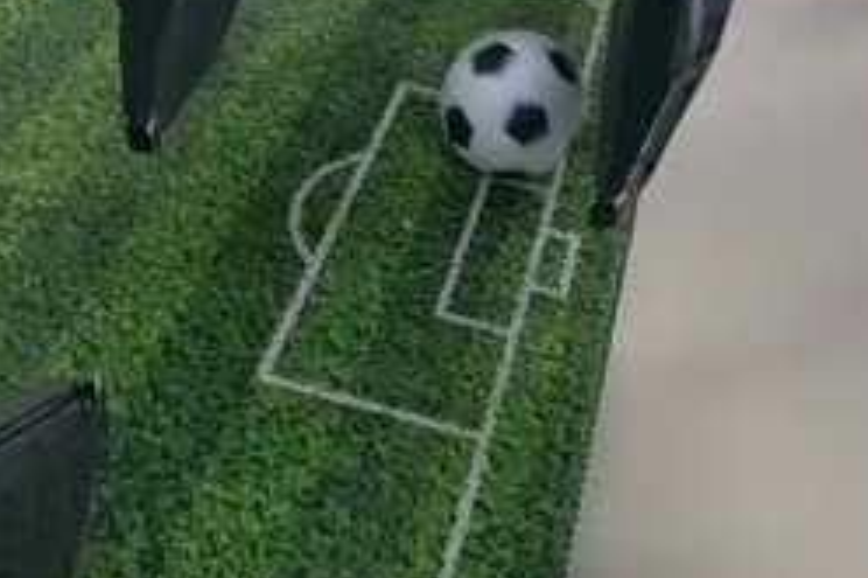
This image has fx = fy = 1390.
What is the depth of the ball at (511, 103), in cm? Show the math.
Actual size ≈ 2.2 cm
Edge pixels: (511, 29), (511, 176)
Size in the image = 176 − 29 = 147 px
Distance from the camera = focal length × actual size ÷ size in the image = 1390 × 2.2 ÷ 147 = 20.8 cm
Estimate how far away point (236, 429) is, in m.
0.168
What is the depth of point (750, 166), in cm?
23.9
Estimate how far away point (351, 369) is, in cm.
17.9
